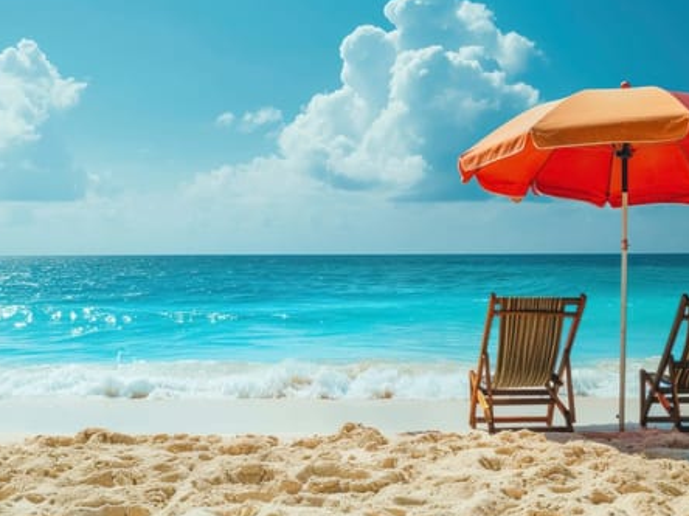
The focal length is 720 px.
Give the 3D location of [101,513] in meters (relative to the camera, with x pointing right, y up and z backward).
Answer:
(-1.00, -1.05, -2.99)

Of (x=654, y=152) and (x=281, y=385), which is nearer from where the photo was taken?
(x=654, y=152)

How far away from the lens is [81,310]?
19228 mm

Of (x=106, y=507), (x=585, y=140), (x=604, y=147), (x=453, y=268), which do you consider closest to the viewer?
(x=106, y=507)

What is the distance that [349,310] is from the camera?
18923mm

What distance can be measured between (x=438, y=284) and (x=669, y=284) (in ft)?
30.5

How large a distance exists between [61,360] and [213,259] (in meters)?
56.3

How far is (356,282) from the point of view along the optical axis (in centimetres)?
3047

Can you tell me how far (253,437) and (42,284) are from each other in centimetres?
3269

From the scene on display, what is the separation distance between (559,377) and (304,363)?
5971mm

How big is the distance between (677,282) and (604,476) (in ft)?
96.0

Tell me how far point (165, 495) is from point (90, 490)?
0.35 meters

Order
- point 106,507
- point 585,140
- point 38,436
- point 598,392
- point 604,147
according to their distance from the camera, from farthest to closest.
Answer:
point 598,392 → point 604,147 → point 38,436 → point 585,140 → point 106,507

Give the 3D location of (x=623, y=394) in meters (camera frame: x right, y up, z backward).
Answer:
(1.86, -0.91, -4.78)

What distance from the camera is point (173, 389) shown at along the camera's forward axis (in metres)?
7.28

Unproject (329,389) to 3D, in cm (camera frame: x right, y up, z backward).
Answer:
(-15, -132, -723)

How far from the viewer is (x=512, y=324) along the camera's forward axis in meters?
4.77

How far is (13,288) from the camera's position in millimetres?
31082

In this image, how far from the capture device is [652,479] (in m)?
3.38

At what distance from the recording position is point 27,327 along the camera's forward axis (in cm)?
1518

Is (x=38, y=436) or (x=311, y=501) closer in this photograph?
(x=311, y=501)

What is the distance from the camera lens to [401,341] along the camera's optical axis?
13043 millimetres

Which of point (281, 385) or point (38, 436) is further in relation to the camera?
point (281, 385)
